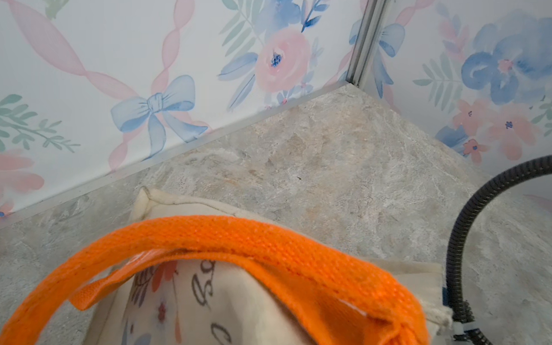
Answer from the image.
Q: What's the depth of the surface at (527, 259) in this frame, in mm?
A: 437mm
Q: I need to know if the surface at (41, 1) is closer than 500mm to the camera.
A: yep
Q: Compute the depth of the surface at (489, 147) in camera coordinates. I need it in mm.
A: 609mm
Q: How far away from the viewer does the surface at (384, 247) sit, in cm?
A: 41.9cm
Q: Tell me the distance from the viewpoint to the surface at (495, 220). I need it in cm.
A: 47.9cm
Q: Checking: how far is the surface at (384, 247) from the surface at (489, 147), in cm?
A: 36.0cm
